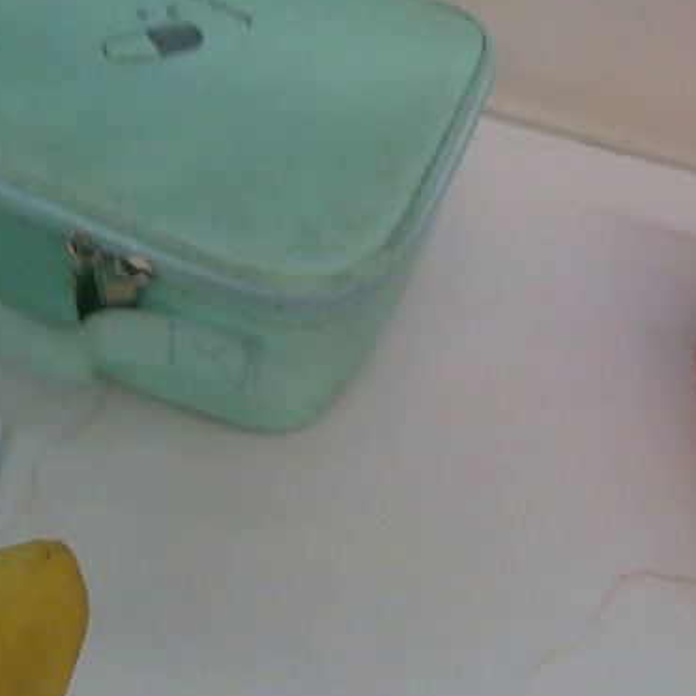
Input: is the robot's hand on the left or right of the mint-green pouch in this shot?
Output: right
Input: Which vertical direction in image space decreases the gripper's distance from the mint-green pouch?
Output: up
